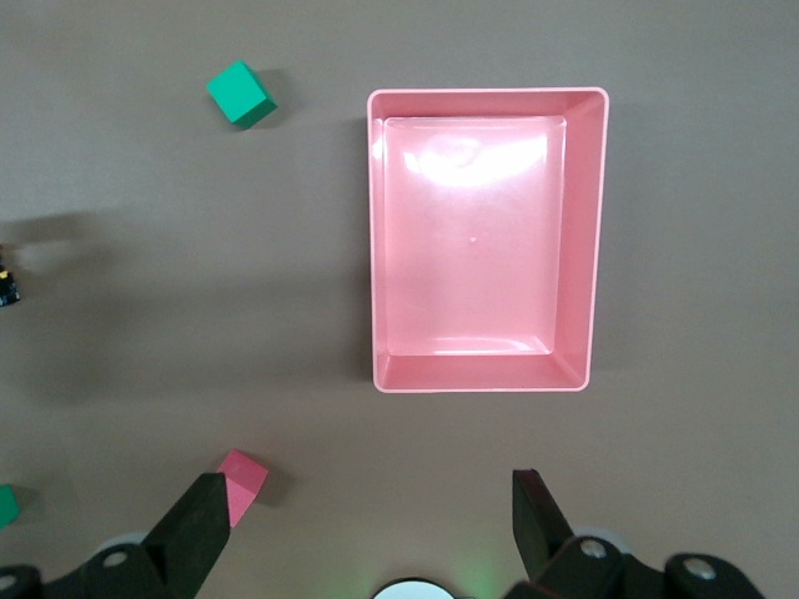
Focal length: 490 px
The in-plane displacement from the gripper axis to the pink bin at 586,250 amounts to 22 centimetres right and 7 centimetres up.
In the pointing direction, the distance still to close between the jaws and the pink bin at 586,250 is 38 centimetres.
